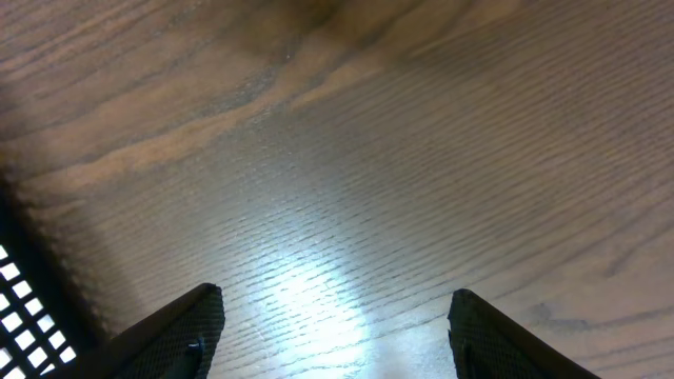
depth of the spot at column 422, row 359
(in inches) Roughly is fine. 9
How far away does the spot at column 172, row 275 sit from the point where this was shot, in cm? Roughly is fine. 22
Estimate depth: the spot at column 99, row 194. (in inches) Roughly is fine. 8
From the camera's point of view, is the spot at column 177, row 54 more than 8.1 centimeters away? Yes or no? Yes.
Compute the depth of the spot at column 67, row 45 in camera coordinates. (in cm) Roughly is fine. 19
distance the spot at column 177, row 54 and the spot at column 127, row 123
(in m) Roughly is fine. 0.05
